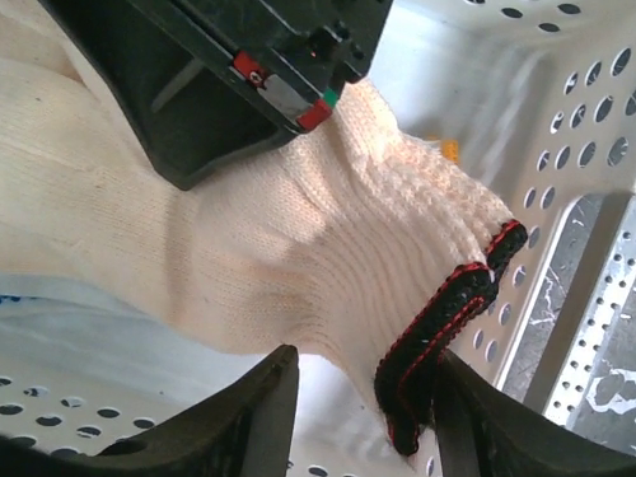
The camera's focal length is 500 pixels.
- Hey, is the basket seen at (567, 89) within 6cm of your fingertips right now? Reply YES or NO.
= NO
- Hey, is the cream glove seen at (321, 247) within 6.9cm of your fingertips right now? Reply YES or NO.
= YES
